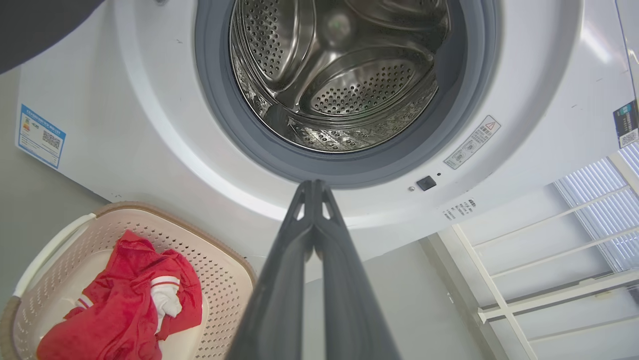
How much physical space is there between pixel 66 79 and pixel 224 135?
21.0 centimetres

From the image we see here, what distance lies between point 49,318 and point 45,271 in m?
0.13

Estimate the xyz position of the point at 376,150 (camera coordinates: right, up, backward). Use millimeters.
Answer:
(98, 40, -406)

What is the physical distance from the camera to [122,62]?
284 mm

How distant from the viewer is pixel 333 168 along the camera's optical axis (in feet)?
1.34

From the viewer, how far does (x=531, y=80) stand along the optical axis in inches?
10.50

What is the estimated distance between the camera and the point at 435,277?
4.824ft

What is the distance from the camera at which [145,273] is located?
1.293 ft

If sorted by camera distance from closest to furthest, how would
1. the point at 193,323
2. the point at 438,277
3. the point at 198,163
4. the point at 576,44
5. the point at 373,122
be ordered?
1. the point at 576,44
2. the point at 198,163
3. the point at 193,323
4. the point at 373,122
5. the point at 438,277

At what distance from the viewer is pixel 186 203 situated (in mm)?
433

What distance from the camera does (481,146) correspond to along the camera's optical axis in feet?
1.08

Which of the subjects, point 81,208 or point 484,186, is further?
point 81,208

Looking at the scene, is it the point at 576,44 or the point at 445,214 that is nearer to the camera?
the point at 576,44

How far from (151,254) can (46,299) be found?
15.1 centimetres

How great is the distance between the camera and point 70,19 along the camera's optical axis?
0.674 feet

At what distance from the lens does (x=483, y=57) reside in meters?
0.26

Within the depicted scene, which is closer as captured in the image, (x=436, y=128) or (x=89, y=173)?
(x=436, y=128)

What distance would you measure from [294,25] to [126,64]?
0.43m

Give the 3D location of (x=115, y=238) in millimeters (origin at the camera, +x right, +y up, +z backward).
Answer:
(-350, -111, -418)

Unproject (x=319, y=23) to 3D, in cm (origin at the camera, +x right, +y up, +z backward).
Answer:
(0.6, 36.6, -58.9)

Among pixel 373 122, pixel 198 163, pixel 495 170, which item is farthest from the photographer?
pixel 373 122

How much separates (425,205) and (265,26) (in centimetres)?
56.2

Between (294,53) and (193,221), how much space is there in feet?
1.56
